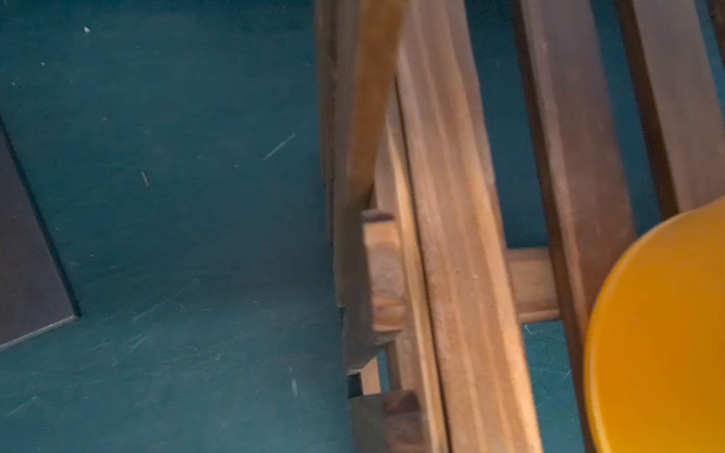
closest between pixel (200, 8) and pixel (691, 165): pixel (691, 165)
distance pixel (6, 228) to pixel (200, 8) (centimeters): 15.9
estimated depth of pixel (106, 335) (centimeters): 22.9
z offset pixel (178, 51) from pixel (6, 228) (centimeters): 4.3
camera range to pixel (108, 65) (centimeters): 27.6
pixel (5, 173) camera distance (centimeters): 25.0
